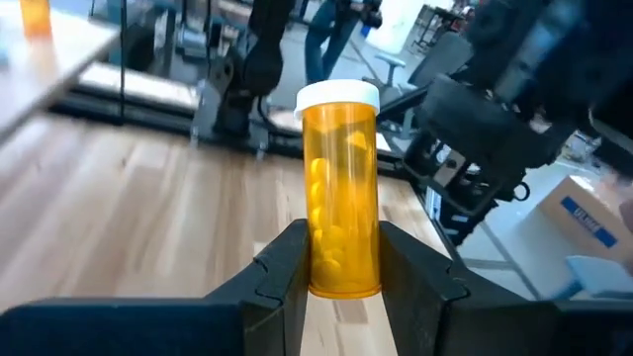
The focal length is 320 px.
Between pixel <159, 104> and the orange medicine bottle located at <341, 199>, which is further from where the shot was taken? pixel <159, 104>
Between pixel <590, 229> and pixel <390, 105>, which is further from where the shot was taken? pixel <590, 229>
Between pixel <99, 91> and pixel <543, 248>, which is further from where the shot was taken? pixel <543, 248>
Between pixel <112, 223> and pixel <131, 161>, which is further from where the shot was taken? pixel <131, 161>
Say how far the orange medicine bottle located at <341, 199> is from pixel <112, 223>. Roughly is fine. 35 cm
